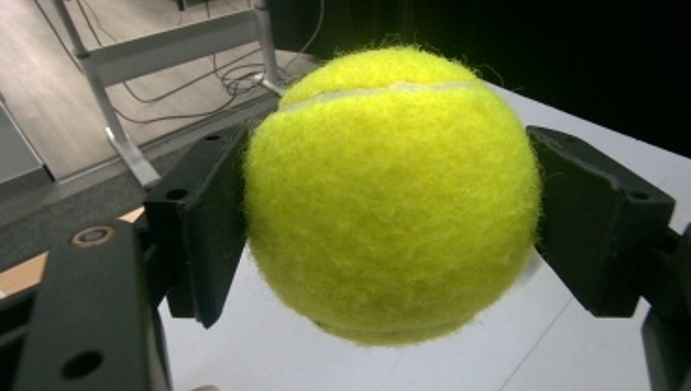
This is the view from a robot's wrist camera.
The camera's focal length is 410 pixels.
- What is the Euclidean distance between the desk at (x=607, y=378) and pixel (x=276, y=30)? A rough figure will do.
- 86 inches
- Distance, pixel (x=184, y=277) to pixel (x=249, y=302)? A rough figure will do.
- 11 inches
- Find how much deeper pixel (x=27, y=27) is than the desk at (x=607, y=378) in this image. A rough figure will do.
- 107 inches
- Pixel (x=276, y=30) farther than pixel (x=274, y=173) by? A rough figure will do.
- 81 inches
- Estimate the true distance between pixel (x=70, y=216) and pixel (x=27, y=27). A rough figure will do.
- 96 inches
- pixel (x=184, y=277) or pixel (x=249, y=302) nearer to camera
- Pixel (x=184, y=277)
